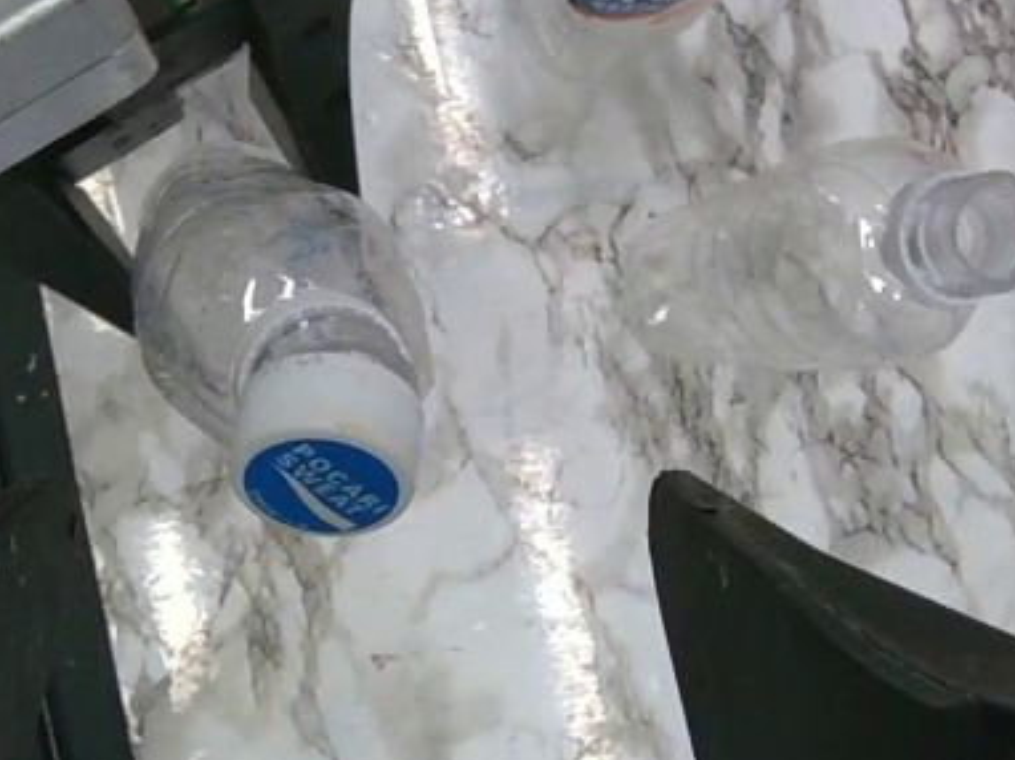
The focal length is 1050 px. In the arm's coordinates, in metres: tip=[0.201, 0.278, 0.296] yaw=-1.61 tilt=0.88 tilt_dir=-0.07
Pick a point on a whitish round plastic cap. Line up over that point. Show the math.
Whitish round plastic cap: at (330, 426)
Spot straight below the gripper: (357, 488)
Gap right in the picture ≈ -0.004 m
Gap up in the picture ≈ 0.010 m
Picture right, in the arm's axes = (cos(yaw), sin(yaw)) = (cos(-1.61), sin(-1.61)) = (-0.039, -0.999)
Picture up, in the arm's axes = (-sin(yaw), cos(yaw)) = (0.999, -0.039)
Move = gap right × picture right + gap up × picture up = -0.004 × (-0.039, -0.999) + 0.010 × (0.999, -0.039) = (0.010, 0.004) m
Target = tip + move = (0.201, 0.278) + (0.010, 0.004) = (0.211, 0.282) m
Distance to move = √(0.010² + 0.004²) = 0.011 m
Lined up to begin with (within 0.02 m)? 0.011 < 0.02, so yes
